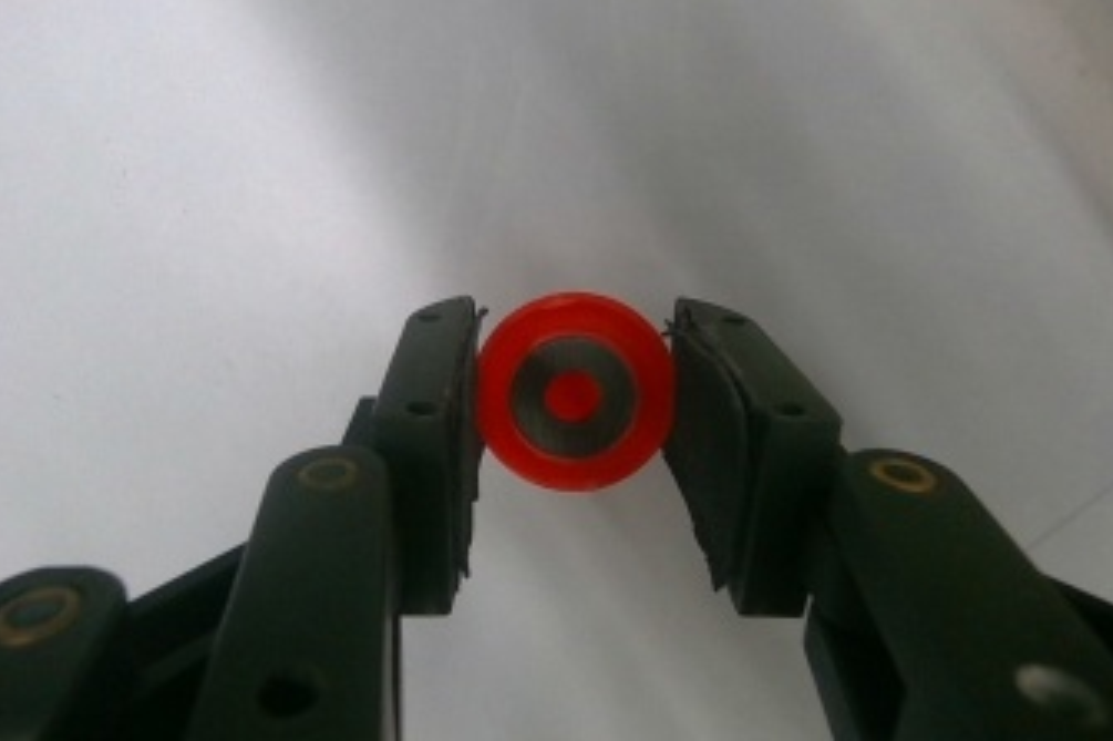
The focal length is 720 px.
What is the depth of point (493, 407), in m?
0.089
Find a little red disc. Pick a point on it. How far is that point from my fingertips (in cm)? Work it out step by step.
Where the fingertips would meet: at (573, 397), depth: about 11.2 cm
Little red disc: at (573, 410), depth: about 9.0 cm
Ahead = object depth - fingertip depth = 9.0 - 11.2 = -2.2 cm
Right of the fingertips: about -0.2 cm
Down from the fingertips: about 0.0 cm
Straight-line distance = sqrt(ahead^2 + right^2 + down^2) = sqrt((-2.2)^2 + (-0.2)^2 + 0.0^2) = 2.2 cm
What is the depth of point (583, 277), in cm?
14.6
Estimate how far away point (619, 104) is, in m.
0.147
